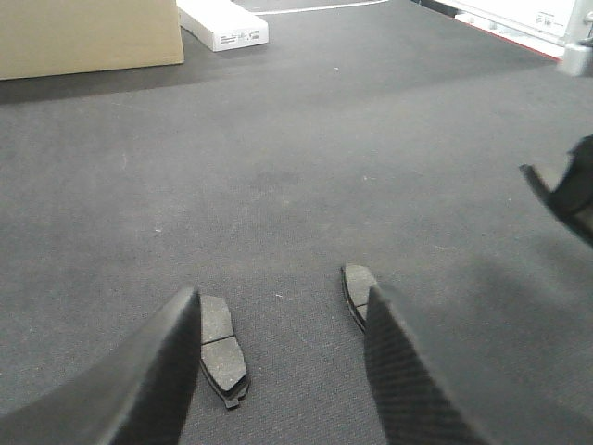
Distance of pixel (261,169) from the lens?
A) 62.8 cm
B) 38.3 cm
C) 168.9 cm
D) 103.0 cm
A) 62.8 cm
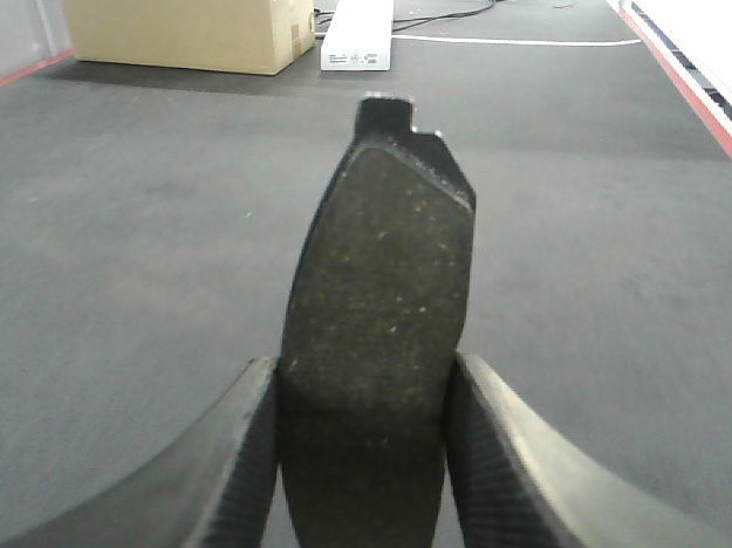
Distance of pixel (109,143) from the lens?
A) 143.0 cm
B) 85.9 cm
B) 85.9 cm
